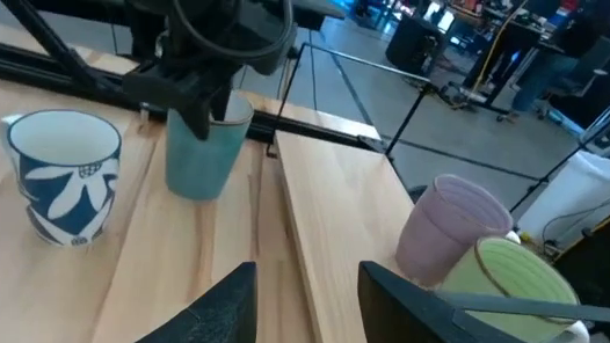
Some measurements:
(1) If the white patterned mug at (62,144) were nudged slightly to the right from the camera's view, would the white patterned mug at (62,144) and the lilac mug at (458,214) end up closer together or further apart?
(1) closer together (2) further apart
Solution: 1
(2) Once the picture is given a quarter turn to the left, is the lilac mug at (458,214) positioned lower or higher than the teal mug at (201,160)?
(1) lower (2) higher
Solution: 2
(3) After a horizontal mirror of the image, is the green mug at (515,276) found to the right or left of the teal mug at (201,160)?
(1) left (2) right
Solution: 1
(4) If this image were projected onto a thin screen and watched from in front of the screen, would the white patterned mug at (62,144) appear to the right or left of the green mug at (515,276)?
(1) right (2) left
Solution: 2
